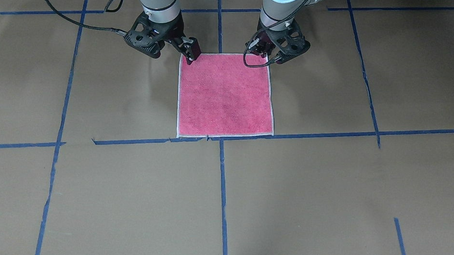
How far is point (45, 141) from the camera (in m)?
0.81
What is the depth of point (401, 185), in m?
0.81
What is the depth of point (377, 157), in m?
0.83
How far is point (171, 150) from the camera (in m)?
0.81
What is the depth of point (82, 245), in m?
0.72
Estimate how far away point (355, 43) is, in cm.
97.0
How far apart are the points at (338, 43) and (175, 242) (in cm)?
68.0
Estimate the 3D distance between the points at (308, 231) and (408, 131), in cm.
36.8
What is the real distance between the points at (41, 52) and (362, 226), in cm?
93.7
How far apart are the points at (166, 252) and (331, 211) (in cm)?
38.1
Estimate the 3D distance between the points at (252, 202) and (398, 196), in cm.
34.9
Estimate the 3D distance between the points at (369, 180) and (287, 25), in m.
0.42
